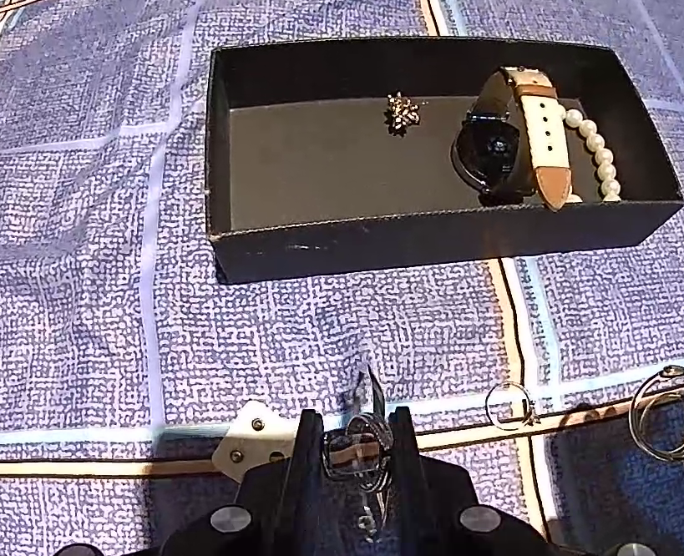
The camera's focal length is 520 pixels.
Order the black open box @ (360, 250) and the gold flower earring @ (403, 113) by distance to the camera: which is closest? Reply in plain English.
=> Depth-wise, of the black open box @ (360, 250) and the gold flower earring @ (403, 113), the nearer is the black open box.
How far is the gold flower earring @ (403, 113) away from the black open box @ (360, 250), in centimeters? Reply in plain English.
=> The gold flower earring @ (403, 113) and the black open box @ (360, 250) sit about 8.2 cm from each other.
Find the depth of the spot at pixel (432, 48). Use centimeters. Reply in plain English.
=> The camera is separated from the spot at pixel (432, 48) by 21.7 cm.
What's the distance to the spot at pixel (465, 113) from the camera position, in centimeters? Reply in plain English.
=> From where the picture was taken, the spot at pixel (465, 113) is about 24.6 cm away.
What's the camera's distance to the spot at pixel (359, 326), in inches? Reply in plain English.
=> Along the camera's viewing axis, the spot at pixel (359, 326) is 7.9 in out.
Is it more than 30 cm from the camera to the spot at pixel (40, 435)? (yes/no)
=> No.
